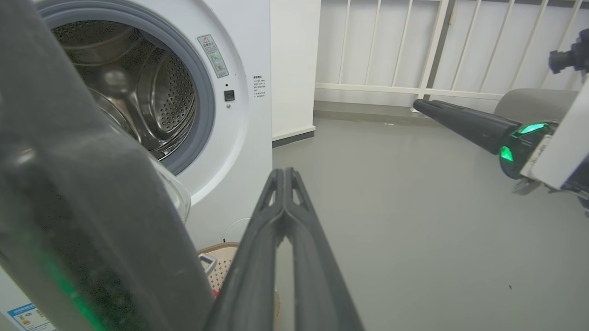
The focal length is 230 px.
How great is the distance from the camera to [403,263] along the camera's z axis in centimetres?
72.1

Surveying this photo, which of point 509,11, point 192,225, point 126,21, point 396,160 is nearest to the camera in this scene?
point 126,21

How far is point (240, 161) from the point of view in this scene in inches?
22.32

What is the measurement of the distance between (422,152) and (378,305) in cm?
103.3

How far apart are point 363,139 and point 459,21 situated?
121.0 cm

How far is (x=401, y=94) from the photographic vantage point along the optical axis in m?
2.031

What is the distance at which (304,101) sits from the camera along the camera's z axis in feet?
4.510

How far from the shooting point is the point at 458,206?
3.146 feet

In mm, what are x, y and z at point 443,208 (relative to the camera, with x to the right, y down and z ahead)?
(598, 176, 946)

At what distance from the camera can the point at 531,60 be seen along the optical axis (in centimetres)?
161.6

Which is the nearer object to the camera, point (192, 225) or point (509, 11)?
point (192, 225)

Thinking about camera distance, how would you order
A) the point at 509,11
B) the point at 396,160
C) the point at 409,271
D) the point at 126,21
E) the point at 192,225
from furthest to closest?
1. the point at 509,11
2. the point at 396,160
3. the point at 409,271
4. the point at 192,225
5. the point at 126,21

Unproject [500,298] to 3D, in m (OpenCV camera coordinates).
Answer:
(0.565, 0.366, 0.626)

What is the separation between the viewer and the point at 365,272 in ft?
2.273

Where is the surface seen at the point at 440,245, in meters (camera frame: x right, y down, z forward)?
(0.489, 0.270, 0.785)

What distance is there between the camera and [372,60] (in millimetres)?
1902

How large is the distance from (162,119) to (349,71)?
1.594 meters

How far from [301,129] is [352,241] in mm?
828

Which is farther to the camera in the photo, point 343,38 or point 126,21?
point 343,38

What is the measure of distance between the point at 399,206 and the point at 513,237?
393mm

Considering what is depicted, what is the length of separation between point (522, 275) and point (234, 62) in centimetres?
100.4

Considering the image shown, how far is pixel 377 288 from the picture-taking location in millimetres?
650
